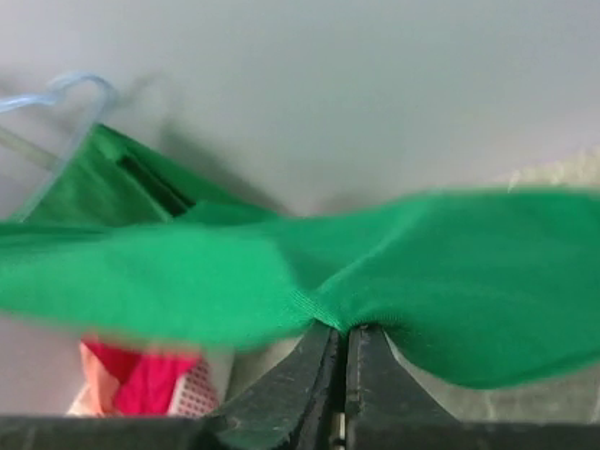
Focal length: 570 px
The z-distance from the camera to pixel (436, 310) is 14.9 centimeters.
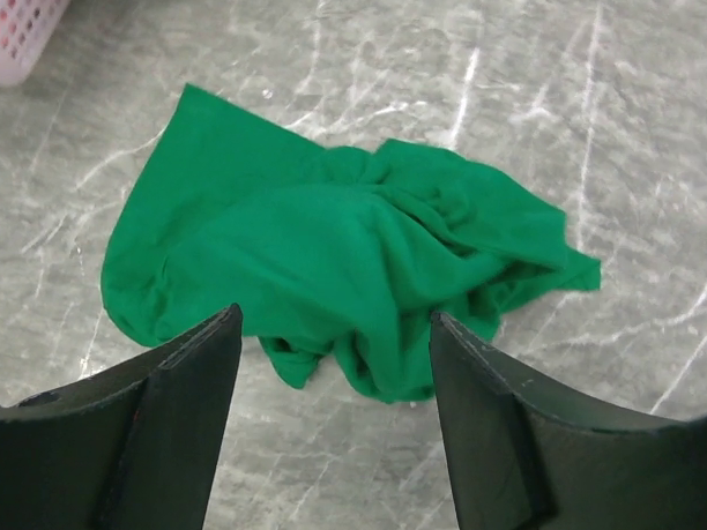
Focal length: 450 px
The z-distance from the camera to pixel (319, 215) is 27.9 centimeters.
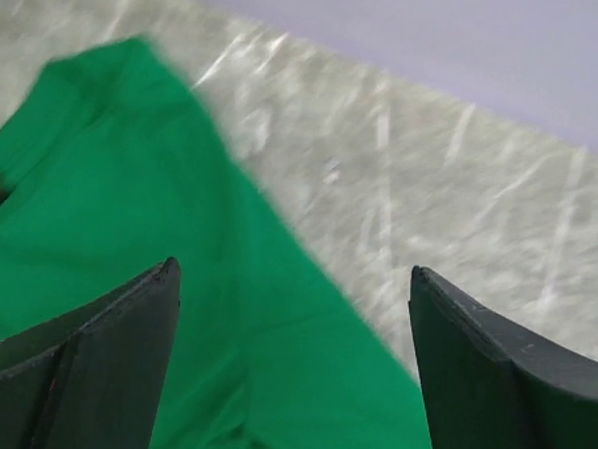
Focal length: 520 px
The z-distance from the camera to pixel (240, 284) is 33.6 centimeters.
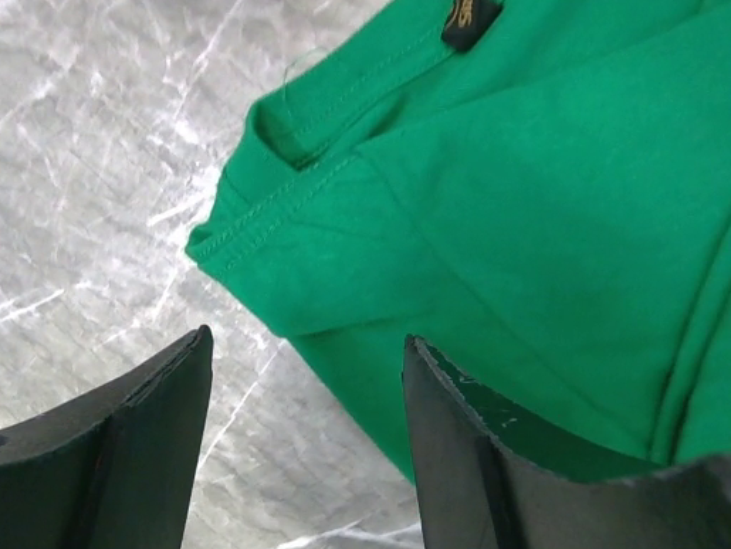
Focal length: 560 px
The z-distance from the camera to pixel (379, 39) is 17.3 centimeters.
